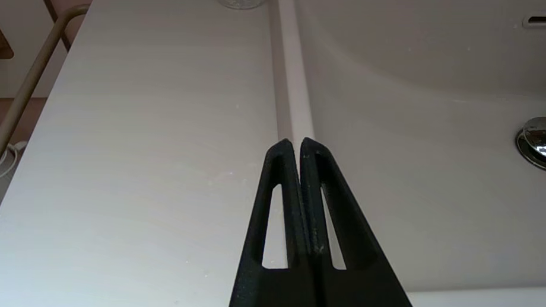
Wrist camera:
The camera sees the counter @ (x=149, y=158) at a depth of 0.319 m.
How much farther the surface at (x=60, y=139) is than the surface at (x=3, y=272) from the camera: 0.078 m.
The surface at (x=200, y=128) is more remote from the camera than the surface at (x=81, y=214) by 0.066 m.
